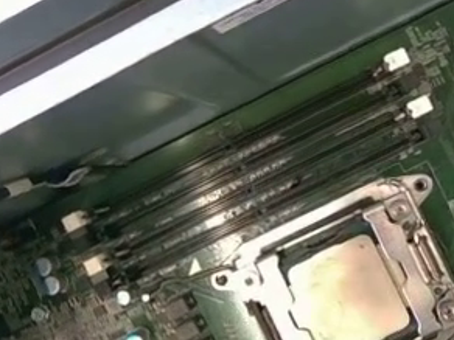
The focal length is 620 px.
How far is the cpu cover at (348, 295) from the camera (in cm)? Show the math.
True size ≈ 8.2 cm
Endpoints: (263, 333), (440, 254)
Size in the image = √((440 - 263)² + (333 - 254)²) = 194 px
Distance = focal length × true size / size in the image = 620 × 8.2 / 194 = 26.2 cm
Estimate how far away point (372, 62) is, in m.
0.257
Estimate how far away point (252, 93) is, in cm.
25.3
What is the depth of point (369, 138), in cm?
25.8
